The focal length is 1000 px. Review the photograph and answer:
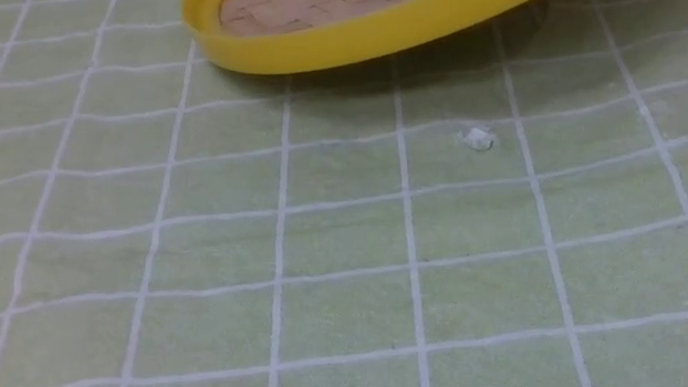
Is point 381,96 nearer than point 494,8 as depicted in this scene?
No

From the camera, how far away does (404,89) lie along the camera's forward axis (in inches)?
16.96

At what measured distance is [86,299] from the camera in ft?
1.18

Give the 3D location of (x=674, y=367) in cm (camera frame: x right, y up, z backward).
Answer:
(9.8, -5.2, -29.0)

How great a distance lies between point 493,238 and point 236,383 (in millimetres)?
103

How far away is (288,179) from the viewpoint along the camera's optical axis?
0.39m

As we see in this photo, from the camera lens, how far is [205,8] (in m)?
0.49

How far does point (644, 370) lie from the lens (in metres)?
0.29

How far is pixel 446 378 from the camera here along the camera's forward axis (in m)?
0.30

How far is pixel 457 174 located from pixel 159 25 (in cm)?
20.3

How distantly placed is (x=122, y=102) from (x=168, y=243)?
0.353 ft

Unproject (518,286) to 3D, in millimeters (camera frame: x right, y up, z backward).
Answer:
(58, -31, -327)

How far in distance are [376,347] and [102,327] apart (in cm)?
9.7

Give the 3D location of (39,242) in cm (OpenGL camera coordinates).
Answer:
(-11.6, -1.9, -38.8)

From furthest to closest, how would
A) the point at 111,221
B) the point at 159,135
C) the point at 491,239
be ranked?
the point at 159,135 > the point at 111,221 > the point at 491,239

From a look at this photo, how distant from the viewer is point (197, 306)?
0.35 m

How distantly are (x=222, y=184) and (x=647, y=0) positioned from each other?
8.32 inches

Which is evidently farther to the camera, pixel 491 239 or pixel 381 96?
pixel 381 96

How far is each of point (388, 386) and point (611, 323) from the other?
73 mm

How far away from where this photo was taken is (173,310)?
13.61 inches

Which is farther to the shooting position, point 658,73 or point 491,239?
point 658,73

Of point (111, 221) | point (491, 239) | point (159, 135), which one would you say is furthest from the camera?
point (159, 135)

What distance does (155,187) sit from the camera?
1.325 ft
